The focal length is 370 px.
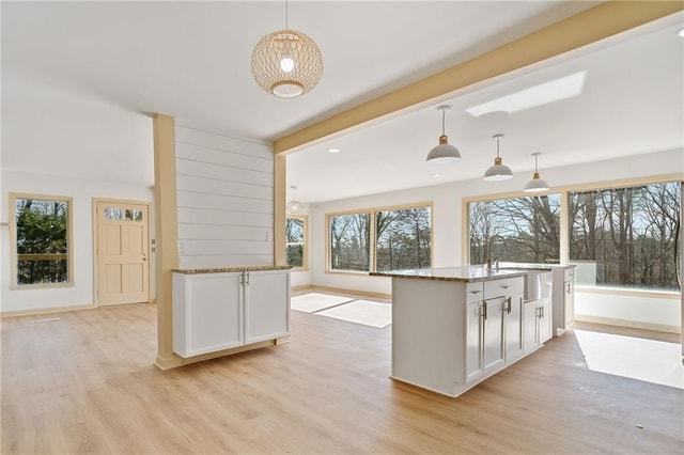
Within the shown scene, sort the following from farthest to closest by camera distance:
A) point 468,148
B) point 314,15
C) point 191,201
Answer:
1. point 468,148
2. point 191,201
3. point 314,15

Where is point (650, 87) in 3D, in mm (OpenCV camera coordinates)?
(2482, -1131, 2953)

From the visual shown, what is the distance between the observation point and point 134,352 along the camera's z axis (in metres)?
4.01

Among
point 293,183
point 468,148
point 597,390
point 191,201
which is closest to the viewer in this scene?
point 597,390

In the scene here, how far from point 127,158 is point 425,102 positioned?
14.9ft

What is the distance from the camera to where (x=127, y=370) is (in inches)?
136

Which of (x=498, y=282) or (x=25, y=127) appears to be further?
(x=25, y=127)

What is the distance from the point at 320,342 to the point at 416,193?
448 cm

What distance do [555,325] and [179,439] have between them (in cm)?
449

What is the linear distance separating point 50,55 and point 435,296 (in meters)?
3.23

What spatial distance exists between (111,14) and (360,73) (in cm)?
159

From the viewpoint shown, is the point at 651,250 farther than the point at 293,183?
No

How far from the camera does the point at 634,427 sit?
7.68ft

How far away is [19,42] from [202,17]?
4.12ft

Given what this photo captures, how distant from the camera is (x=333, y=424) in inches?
94.0

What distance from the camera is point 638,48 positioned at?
2393 millimetres

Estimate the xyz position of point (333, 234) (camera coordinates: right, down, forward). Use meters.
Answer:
(-0.21, 0.19, 9.83)

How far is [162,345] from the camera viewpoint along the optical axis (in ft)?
11.7

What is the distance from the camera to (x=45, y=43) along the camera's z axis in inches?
91.3

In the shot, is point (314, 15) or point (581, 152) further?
point (581, 152)

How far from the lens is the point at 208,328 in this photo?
3562 mm

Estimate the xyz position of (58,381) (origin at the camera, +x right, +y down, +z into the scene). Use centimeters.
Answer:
(-243, 132, 314)

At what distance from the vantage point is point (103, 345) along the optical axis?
14.1ft
